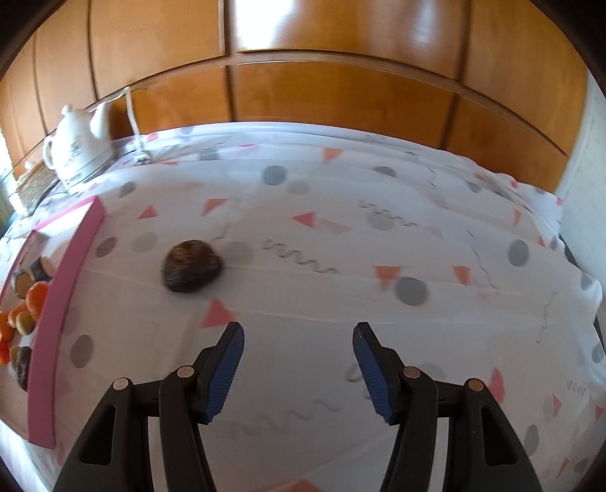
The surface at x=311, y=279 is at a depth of 17.8 centimeters.
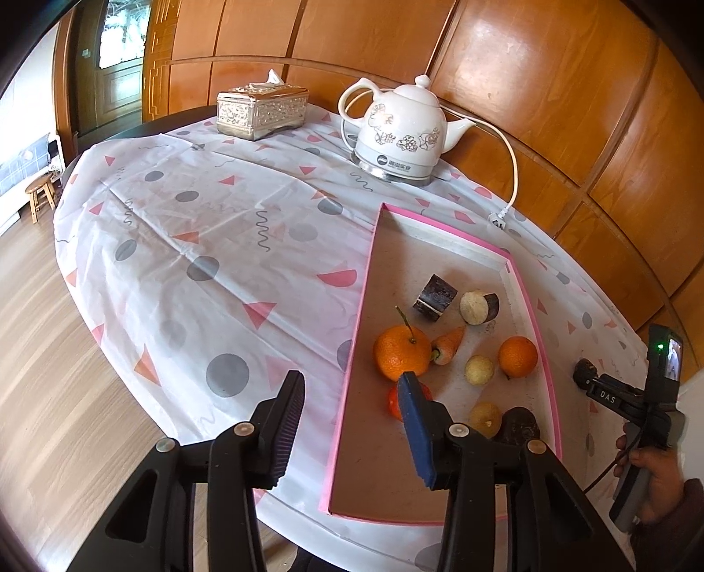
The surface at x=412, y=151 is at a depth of 36.6 centimeters.
